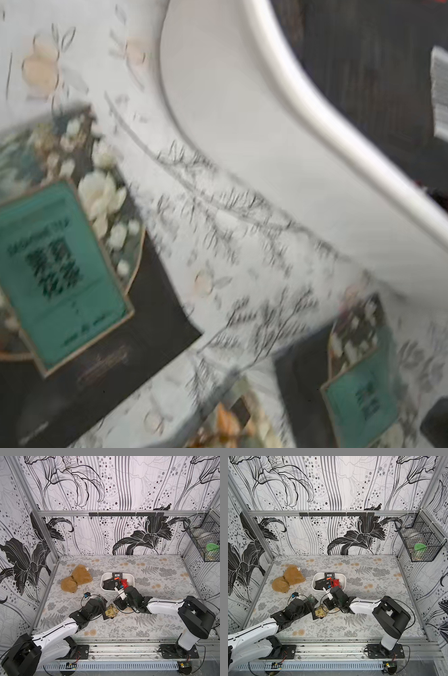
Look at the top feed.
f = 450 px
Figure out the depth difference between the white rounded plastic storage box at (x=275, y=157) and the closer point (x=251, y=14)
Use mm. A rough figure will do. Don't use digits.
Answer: Thirty-eight millimetres.
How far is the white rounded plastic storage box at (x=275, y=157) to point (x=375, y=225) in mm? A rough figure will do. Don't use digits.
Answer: Fifty-three millimetres.
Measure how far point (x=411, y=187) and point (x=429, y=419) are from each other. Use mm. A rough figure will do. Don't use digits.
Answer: Seventy-five millimetres.
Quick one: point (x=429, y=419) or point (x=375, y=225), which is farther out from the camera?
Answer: Point (x=375, y=225).
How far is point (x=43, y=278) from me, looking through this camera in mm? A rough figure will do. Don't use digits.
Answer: One hundred thirty-five millimetres.
